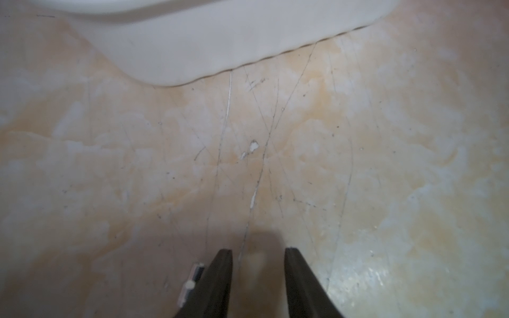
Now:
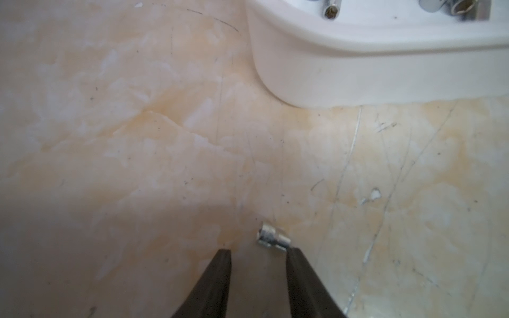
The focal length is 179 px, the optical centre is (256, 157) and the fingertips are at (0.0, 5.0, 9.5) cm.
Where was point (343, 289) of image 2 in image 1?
[236, 237]
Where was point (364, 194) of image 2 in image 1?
[244, 149]
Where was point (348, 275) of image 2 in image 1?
[238, 223]
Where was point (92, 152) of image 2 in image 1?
out of view
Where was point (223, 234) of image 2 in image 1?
[113, 227]
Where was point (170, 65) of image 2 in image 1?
[27, 79]
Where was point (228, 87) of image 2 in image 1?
[96, 85]
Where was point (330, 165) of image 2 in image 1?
[209, 132]
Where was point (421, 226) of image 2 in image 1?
[296, 161]
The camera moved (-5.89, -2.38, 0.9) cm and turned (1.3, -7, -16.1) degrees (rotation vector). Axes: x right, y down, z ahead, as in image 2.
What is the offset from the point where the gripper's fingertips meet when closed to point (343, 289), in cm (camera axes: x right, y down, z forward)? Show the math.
Same point in image 1: (236, 237)
Lens distortion: small
Corrected for the turn = (236, 237) rotated by (-1.3, 7, 16.1) degrees = (236, 235)
Disparity in x = 236 - 343 = -107 px
Pixels from centre = 236 - 256 = -20 px
Depth = (focal length × move right - pixels from centre × move ahead) / disparity = (179 × (-5.89) - (-20) × 0.9) / (-107) = (-1054.31 - (-18)) / (-107) = -1036.31 / (-107) = 9.7 cm
Right of the camera ≈ 4.7 cm
Down from the camera ≈ 6.7 cm
From the fingertips = (right, down, depth) - fingertips = (4.7, 6.7, 9.7) - (0.0, 5.0, 9.5) = (4.7, 1.7, 0.2) cm
Would the fingertips close on that exact spot? maybe
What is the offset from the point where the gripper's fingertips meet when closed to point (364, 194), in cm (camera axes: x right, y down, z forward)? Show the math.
Same point in image 1: (244, 149)
Lens distortion: small
Corrected for the turn = (244, 149) rotated by (-1.3, 7, 16.1) degrees = (268, 153)
Disparity in x = 268 - 364 = -96 px
Pixels from centre = 268 - 256 = 12 px
Depth = (focal length × move right - pixels from centre × move ahead) / disparity = (179 × (-5.89) - 12 × 0.9) / (-96) = (-1054.31 - 10.8) / (-96) = -1065.11 / (-96) = 11.1 cm
Right of the camera ≈ 6.7 cm
Down from the camera ≈ 2.1 cm
From the fingertips = (right, down, depth) - fingertips = (6.7, 2.1, 11.1) - (0.0, 5.0, 9.5) = (6.7, -2.9, 1.6) cm
Would the fingertips close on that exact spot? no
